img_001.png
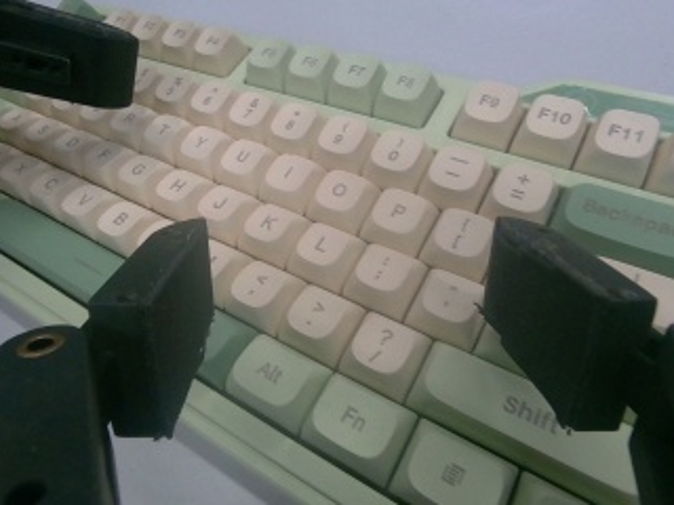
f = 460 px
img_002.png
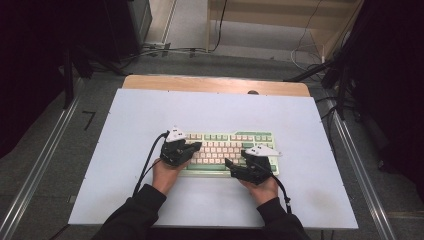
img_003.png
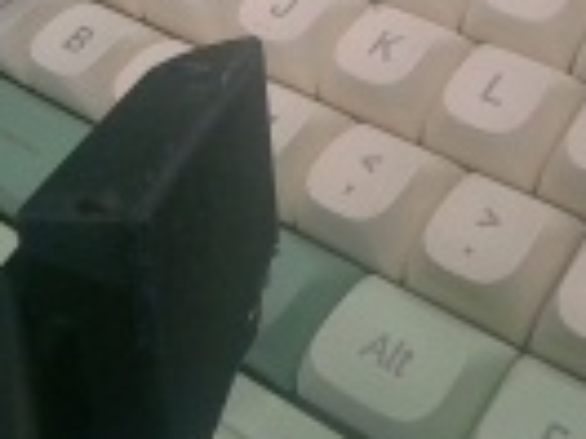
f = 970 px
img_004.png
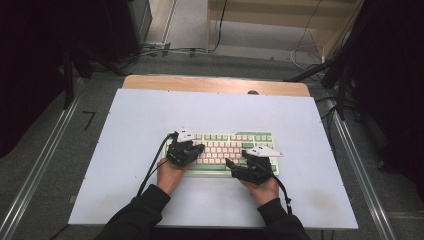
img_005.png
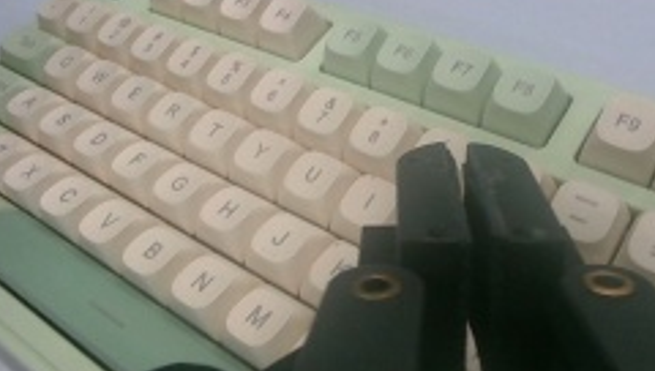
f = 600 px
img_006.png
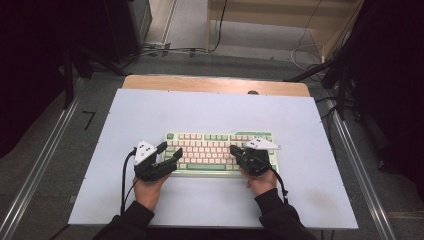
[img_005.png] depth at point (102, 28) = 222 mm
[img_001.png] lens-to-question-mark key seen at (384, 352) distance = 109 mm
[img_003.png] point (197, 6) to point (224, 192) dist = 77 mm
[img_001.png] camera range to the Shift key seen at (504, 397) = 101 mm
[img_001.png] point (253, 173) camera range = 147 mm
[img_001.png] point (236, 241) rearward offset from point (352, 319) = 22 mm
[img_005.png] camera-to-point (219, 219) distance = 157 mm
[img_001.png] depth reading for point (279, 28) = 255 mm
